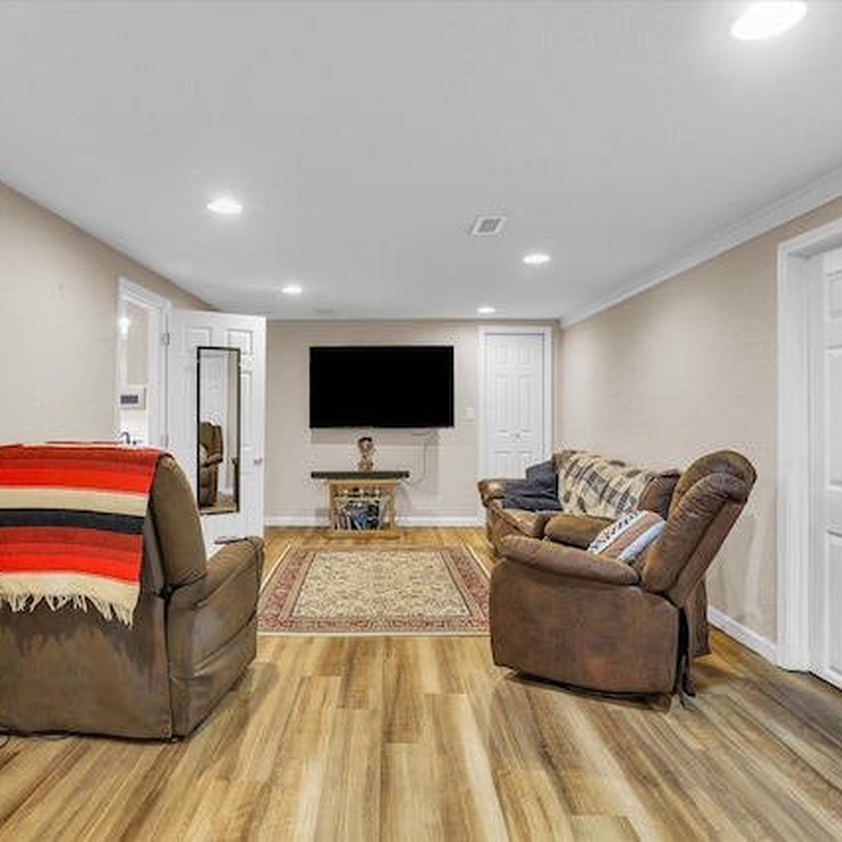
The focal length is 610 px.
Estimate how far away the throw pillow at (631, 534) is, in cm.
280.7
